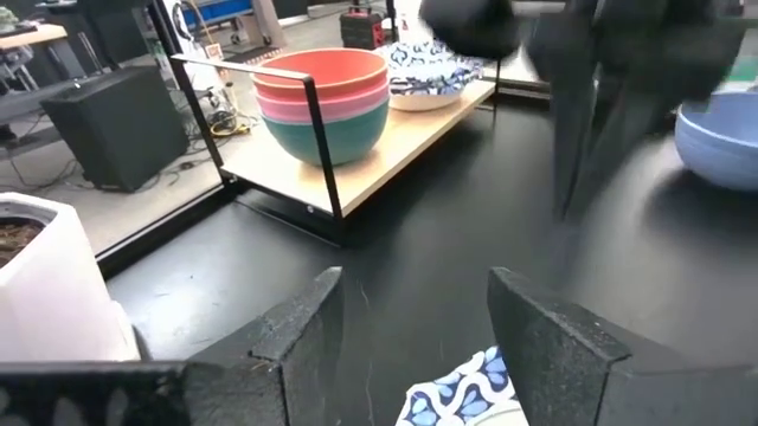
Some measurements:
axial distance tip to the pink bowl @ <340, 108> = 29.4 cm
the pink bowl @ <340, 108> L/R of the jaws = left
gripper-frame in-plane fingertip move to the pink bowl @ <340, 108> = left 5.2 cm and up 2.7 cm
